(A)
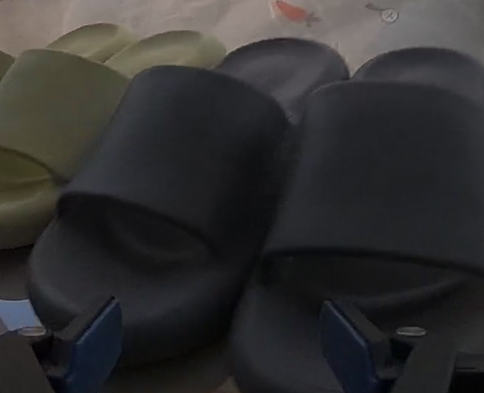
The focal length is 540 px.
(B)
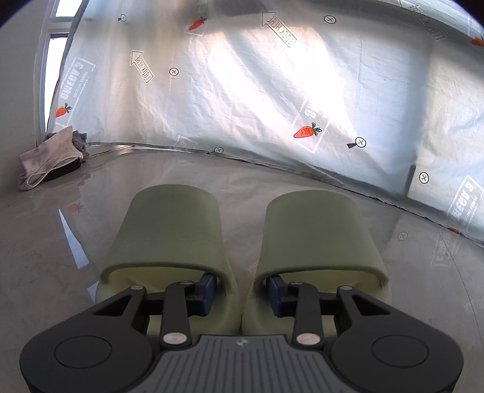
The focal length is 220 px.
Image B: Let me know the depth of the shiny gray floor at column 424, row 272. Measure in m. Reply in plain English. Maybe 0.240 m.
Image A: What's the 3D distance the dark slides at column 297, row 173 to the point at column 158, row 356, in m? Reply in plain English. Roughly 0.096 m.
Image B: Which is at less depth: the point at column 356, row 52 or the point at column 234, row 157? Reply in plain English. The point at column 356, row 52, it seems.
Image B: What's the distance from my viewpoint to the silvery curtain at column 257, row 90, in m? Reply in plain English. The depth is 0.550 m.
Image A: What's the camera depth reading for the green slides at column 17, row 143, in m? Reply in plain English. The depth is 0.308 m.
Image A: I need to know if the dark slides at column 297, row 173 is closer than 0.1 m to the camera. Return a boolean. false
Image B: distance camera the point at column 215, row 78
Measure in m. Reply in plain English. Around 0.586 m.
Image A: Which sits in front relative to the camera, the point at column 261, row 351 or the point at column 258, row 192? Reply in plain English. That's the point at column 261, row 351.
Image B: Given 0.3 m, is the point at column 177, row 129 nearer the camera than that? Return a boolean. false
